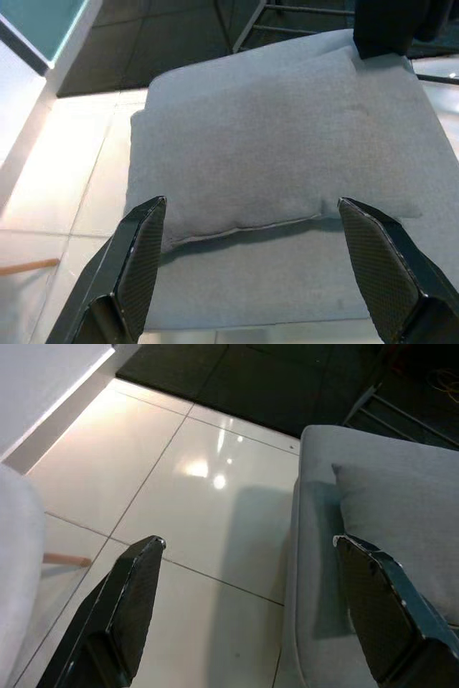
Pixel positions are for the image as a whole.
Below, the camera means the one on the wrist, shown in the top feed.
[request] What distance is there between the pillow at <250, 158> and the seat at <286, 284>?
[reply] 179 millimetres
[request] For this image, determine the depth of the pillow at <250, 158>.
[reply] 373 millimetres
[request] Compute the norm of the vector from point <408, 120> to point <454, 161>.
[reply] 90 millimetres
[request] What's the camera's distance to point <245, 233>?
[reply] 436 millimetres
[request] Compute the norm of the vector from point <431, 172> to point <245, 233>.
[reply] 274 millimetres
